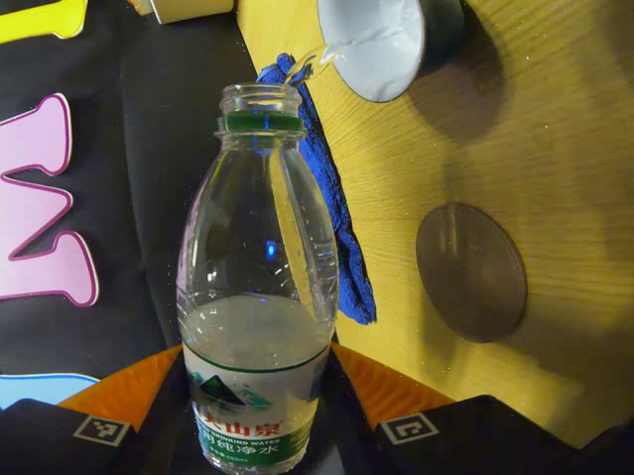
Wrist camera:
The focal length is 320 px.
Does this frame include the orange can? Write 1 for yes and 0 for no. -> 0
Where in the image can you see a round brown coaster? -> 469,271
